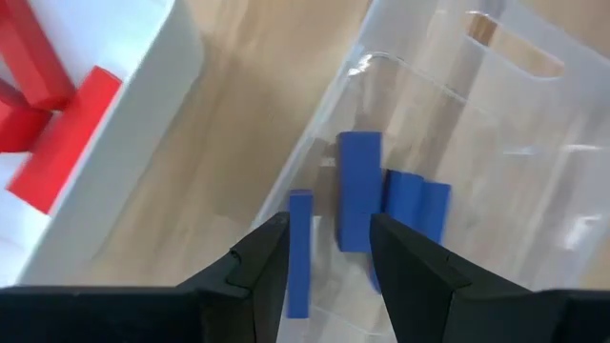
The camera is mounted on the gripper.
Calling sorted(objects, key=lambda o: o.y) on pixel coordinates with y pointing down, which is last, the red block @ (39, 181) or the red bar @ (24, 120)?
the red block
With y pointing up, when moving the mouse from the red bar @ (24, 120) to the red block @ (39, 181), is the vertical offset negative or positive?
negative
